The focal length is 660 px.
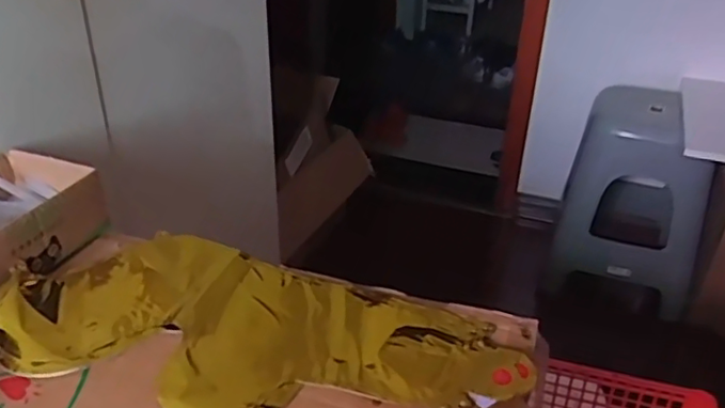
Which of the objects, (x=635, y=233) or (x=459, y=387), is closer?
(x=459, y=387)

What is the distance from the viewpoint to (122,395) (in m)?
0.506

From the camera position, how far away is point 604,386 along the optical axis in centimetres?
93.9

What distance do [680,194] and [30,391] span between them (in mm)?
1794

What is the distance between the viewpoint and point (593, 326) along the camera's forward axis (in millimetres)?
2156

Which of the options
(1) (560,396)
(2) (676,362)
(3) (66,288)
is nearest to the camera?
(3) (66,288)

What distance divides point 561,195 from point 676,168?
79.4 cm

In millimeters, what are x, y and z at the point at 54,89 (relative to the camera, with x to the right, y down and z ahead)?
(-380, -142, 805)

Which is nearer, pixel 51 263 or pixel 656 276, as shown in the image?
pixel 51 263

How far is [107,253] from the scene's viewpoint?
0.667m

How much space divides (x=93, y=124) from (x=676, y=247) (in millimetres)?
1725

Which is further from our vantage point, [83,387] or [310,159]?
[310,159]

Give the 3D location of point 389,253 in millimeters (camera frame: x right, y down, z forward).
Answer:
(94, 178, 2362)

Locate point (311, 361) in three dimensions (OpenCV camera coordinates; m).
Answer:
(-0.043, 0.132, 0.547)

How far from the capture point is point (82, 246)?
0.681m

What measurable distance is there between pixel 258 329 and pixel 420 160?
2.446 m

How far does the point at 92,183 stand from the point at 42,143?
0.596 feet

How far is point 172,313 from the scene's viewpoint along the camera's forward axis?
0.593 metres

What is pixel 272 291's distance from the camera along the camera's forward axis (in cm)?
62.5

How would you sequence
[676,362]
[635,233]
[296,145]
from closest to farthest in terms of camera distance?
[296,145] → [676,362] → [635,233]

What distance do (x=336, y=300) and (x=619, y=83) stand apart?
201.0 cm

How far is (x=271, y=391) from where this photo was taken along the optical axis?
0.512 meters

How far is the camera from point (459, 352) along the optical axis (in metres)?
0.554
